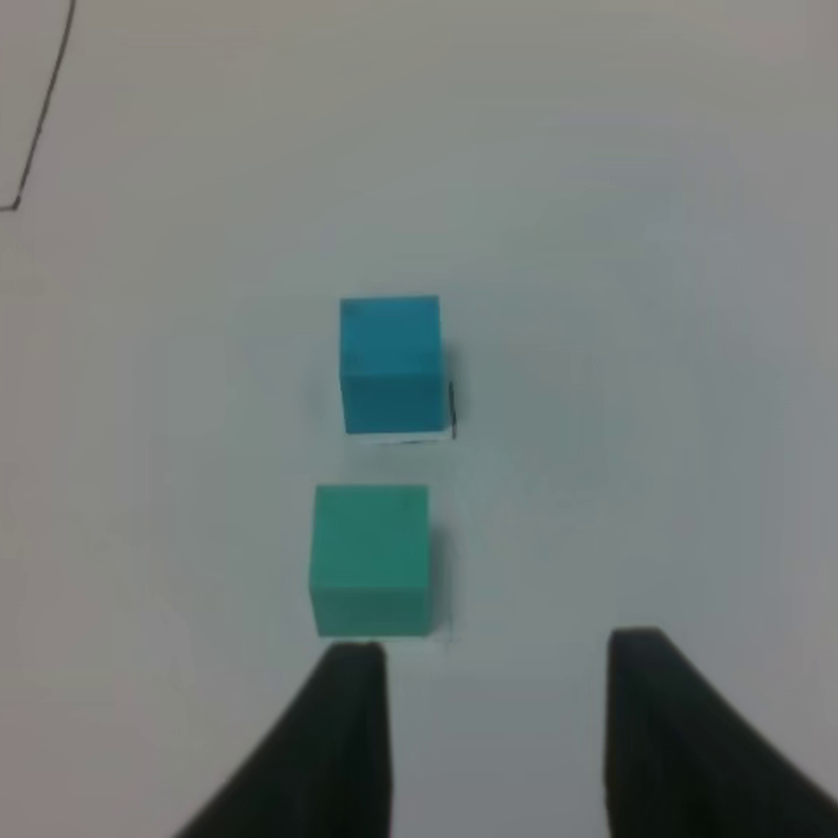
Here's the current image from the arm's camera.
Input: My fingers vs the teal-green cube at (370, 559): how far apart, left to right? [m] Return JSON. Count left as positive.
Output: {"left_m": 0.024}
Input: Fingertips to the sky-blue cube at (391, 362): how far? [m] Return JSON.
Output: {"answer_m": 0.296}
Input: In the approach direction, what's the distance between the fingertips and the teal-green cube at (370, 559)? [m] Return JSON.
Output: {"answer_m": 0.216}
